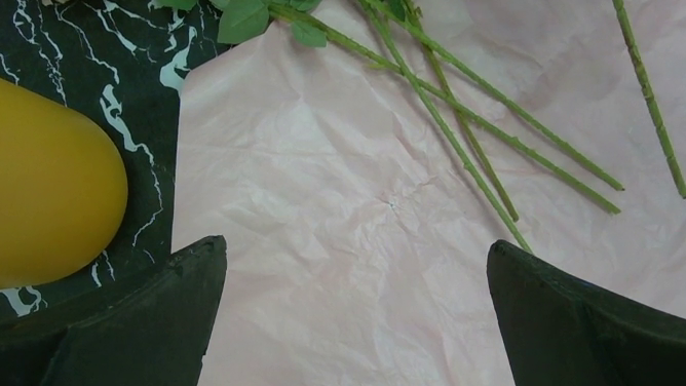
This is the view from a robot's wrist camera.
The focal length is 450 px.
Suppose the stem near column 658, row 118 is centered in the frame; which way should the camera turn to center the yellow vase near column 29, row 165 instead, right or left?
Left
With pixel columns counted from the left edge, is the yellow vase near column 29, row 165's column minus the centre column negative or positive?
Negative
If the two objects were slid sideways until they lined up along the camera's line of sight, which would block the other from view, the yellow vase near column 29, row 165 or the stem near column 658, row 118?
The yellow vase
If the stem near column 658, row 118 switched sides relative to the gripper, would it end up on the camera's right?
No
